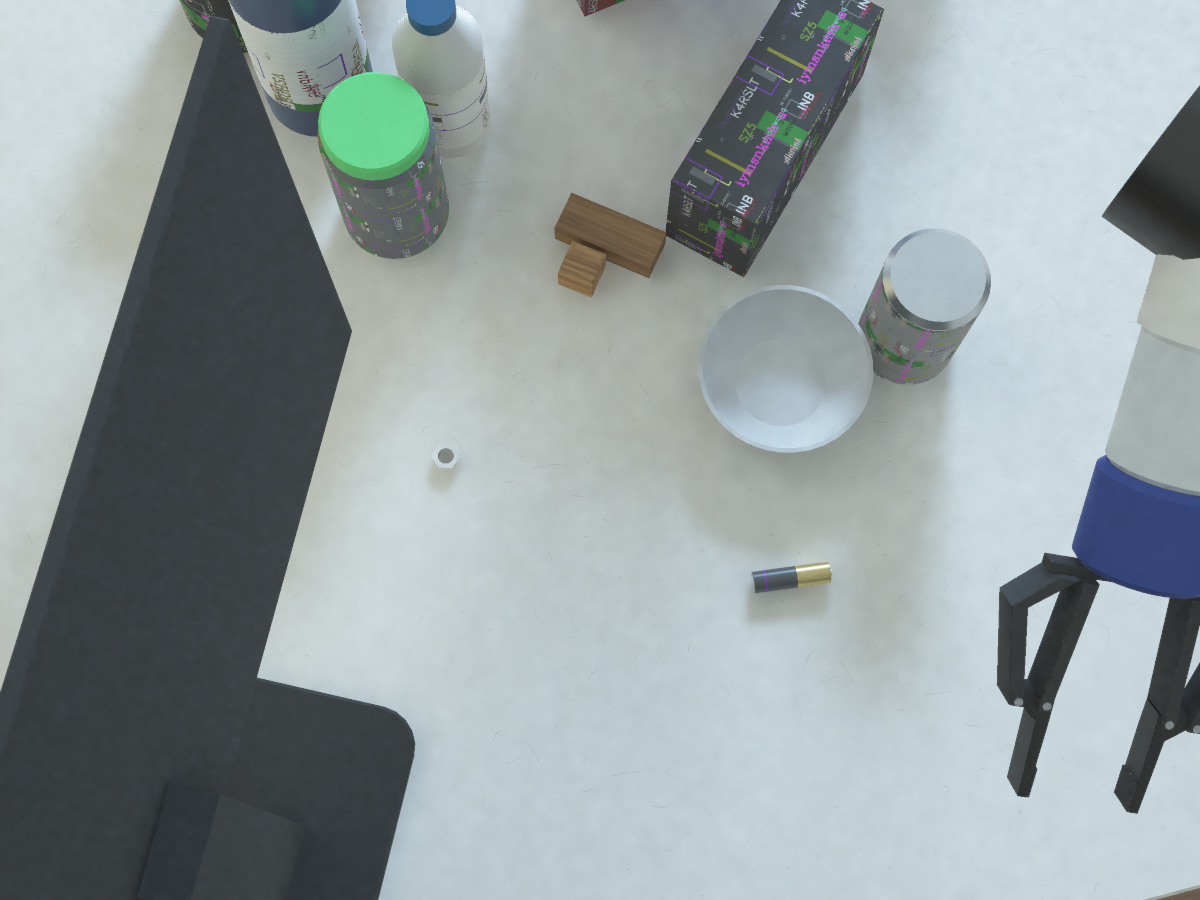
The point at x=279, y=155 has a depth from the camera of 825 mm.
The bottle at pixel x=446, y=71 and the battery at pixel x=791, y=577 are 387 mm apart.
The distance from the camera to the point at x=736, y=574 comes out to 1183 mm.
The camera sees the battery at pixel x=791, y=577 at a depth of 1168 mm.
